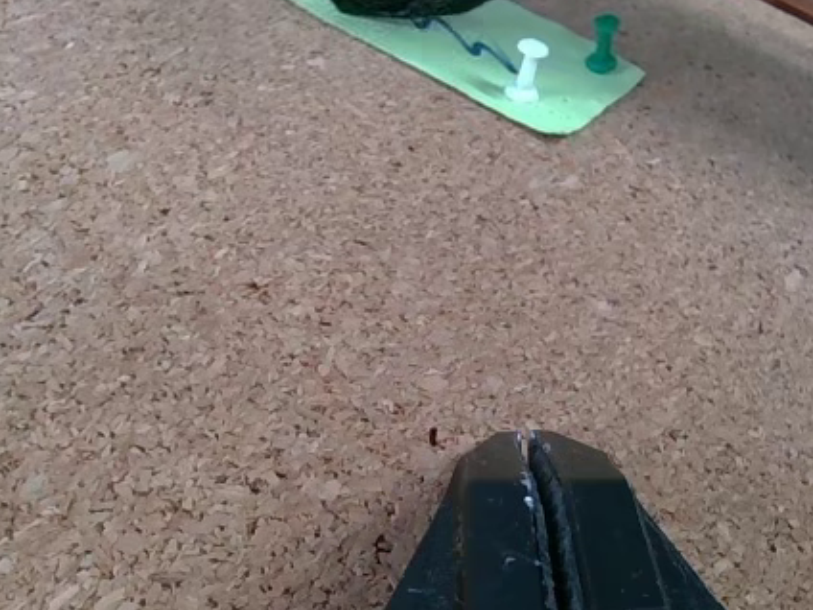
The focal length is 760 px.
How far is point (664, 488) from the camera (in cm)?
11.6
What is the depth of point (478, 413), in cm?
11.7
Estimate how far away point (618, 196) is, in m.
0.161
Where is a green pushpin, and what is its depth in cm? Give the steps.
Pixel: (604, 45)
Opposite edges: (602, 14), (602, 73)
Apparent span = 73 - 14 = 59 px
Real span ≈ 1.4 cm
Distance = focal length × real span / apparent span = 760 × 1.4 / 59 = 18.0 cm
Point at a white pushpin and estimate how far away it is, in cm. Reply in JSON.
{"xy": [524, 70], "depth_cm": 17.1}
